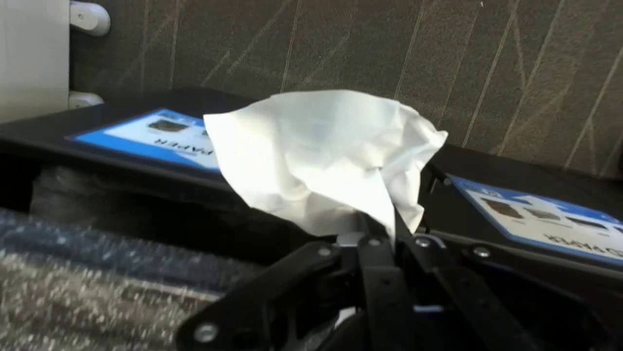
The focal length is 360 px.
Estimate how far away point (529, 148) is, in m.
1.017
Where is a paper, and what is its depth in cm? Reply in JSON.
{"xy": [317, 151], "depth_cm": 15.4}
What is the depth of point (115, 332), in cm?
18.6
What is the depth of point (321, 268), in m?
0.112
